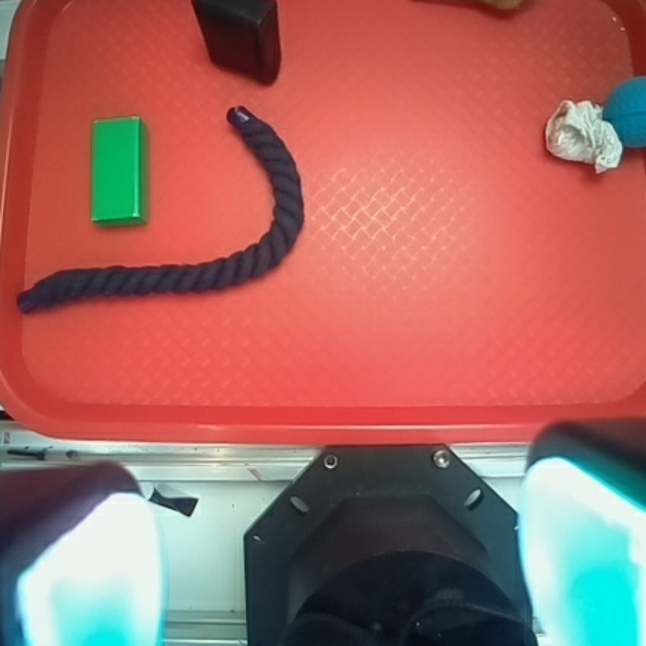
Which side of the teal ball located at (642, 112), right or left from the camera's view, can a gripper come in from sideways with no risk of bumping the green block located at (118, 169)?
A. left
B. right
B
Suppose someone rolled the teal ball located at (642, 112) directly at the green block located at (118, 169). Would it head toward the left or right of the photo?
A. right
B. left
B
